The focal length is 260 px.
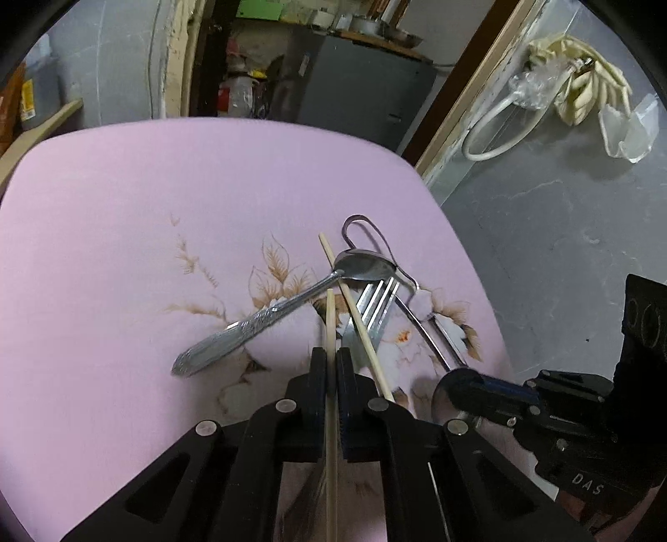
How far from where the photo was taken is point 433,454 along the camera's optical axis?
0.063 m

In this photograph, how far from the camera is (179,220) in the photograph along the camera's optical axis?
0.157 m

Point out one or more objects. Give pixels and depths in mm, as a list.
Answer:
- fork (370, 308): 172 mm
- large spoon (266, 321): 147 mm
- pink flowered cloth (124, 234): 134 mm

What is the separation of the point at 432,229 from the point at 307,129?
6.94 inches

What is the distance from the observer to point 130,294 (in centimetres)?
12.1

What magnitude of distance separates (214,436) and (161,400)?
69 mm

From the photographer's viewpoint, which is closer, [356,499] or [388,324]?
[356,499]

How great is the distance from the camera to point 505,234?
579 mm

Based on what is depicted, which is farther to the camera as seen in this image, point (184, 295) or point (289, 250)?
point (289, 250)

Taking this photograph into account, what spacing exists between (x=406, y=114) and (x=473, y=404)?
1109mm

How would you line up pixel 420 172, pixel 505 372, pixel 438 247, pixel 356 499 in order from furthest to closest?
pixel 420 172 → pixel 438 247 → pixel 505 372 → pixel 356 499

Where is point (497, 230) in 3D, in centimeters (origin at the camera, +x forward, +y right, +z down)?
(60.5, 47.6, -17.2)

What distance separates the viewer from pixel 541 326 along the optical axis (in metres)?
0.483

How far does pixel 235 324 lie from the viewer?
5.49 inches

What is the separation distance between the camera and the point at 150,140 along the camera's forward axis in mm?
161

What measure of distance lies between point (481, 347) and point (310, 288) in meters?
0.148

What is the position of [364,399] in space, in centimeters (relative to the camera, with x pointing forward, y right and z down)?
(8.4, 1.2, 3.8)

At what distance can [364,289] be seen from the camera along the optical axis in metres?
0.178
